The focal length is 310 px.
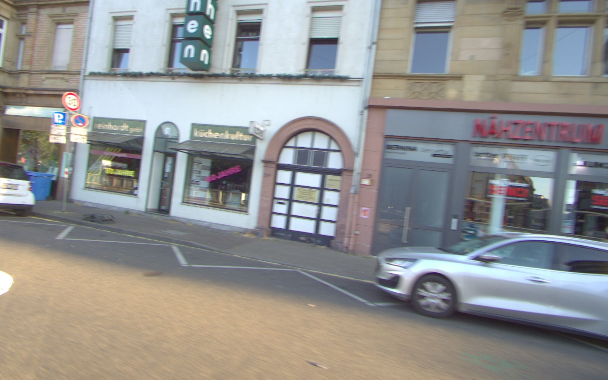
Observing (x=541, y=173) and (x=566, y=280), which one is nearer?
(x=566, y=280)

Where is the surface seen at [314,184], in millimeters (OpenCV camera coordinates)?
(293, -442, 10340)

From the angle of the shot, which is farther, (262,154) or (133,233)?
(262,154)

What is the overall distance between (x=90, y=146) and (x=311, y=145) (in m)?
9.43

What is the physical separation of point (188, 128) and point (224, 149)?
7.35 feet

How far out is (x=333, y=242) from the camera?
9758mm

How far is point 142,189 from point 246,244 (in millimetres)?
5586

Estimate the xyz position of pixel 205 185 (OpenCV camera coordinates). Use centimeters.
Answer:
(-374, -48, 1176)

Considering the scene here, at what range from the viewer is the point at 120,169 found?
45.8ft

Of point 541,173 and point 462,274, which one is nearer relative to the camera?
point 462,274

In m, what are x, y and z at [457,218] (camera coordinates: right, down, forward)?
(4.30, 0.53, 8.82)

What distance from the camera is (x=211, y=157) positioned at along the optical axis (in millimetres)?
11181

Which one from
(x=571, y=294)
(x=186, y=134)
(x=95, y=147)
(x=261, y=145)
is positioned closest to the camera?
(x=571, y=294)

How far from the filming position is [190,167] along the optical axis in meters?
11.7

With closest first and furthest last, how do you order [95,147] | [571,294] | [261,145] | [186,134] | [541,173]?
[571,294] < [541,173] < [261,145] < [186,134] < [95,147]

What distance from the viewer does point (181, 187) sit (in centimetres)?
1153

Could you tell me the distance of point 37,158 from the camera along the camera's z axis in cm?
1582

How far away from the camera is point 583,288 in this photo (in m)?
4.35

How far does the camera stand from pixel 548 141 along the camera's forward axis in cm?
827

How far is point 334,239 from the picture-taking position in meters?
10.00

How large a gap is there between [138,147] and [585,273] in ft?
49.3

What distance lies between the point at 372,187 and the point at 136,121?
9.33 metres

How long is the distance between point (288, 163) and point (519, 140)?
6728 mm
